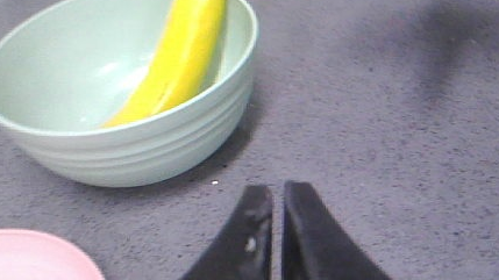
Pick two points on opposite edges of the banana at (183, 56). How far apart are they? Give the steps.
Physical size: about 4.2 cm
Edges: (158, 43), (206, 69)
Apparent size = sqrt((206 - 158)^2 + (69 - 43)^2) = 55 px
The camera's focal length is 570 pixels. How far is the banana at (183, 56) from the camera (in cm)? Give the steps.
Distance from the camera = focal length * physical size / apparent size = 570 * 4.2 / 55 = 43.5 cm
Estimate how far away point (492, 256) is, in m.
0.349
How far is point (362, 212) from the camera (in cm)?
38.4
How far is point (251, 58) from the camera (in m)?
0.376
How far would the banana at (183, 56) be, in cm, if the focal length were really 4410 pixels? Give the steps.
Distance from the camera = focal length * physical size / apparent size = 4410 * 4.2 / 55 = 336.8 cm
